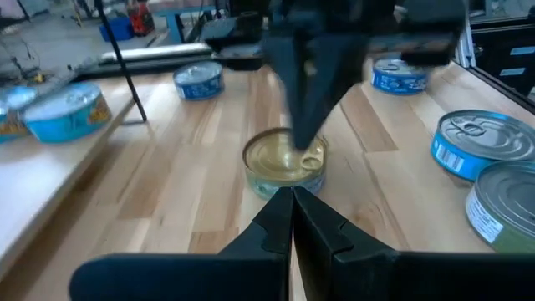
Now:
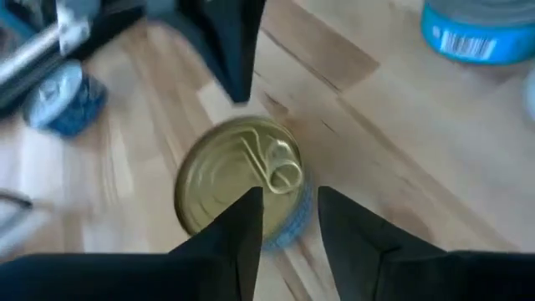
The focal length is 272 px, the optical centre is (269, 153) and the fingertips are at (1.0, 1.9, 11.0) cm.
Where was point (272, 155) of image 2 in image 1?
[310, 152]
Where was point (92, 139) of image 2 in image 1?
[201, 107]
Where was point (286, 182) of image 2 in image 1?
[312, 164]
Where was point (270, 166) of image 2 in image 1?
[307, 155]
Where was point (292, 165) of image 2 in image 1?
[319, 160]
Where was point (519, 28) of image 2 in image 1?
[479, 158]
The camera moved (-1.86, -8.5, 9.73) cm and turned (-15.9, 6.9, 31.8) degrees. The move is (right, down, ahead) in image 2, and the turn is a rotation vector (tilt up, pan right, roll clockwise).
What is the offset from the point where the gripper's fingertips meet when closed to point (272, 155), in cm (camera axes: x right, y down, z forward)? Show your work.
Match in image 1: (310, 152)
Lens distortion: small
Without the rotation = (310, 152) rotated by (15.9, -6.9, -31.8) degrees = (252, 65)
Shift in y = 65 - 155 = -90 px
Pixels from centre = 65 - 153 = -88 px
Depth = (focal length × move down - pixels from centre × move ahead) / shift = (272 × (-8.5) - (-88) × 9.73) / (-90) = (-2312 - (-856.24)) / (-90) = -1455.76 / (-90) = 16.2 cm
Right of the camera = (x - centre x) × depth / focal length = (272 - 269) × 16.2 / 272 = 0.2 cm
Down from the camera = (y - centre y) × depth / focal length = (155 - 153) × 16.2 / 272 = 0.1 cm
From the fingertips = (right, down, depth) - fingertips = (0.2, 0.1, 16.2) - (1.0, 1.9, 11.0) = (-0.8, -1.8, 5.2) cm
Is that point where the fingertips would close? no
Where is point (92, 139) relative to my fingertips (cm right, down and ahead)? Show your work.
Match in image 1: (201, 107)
Lens distortion: small
Without the rotation = (201, 107) rotated by (15.9, -6.9, -31.8) degrees = (123, 83)
Shift in y = 83 - 139 = -56 px
Pixels from centre = 83 - 153 = -70 px
Depth = (focal length × move down - pixels from centre × move ahead) / shift = (272 × (-8.5) - (-70) × 9.73) / (-56) = (-2312 - (-681.1)) / (-56) = -1630.9 / (-56) = 29.1 cm
Right of the camera ≈ -19.1 cm
Down from the camera ≈ -1.5 cm
From the fingertips = (right, down, depth) - fingertips = (-19.1, -1.5, 29.1) - (1.0, 1.9, 11.0) = (-20.1, -3.4, 18.1) cm
Is that point where the fingertips would close? no
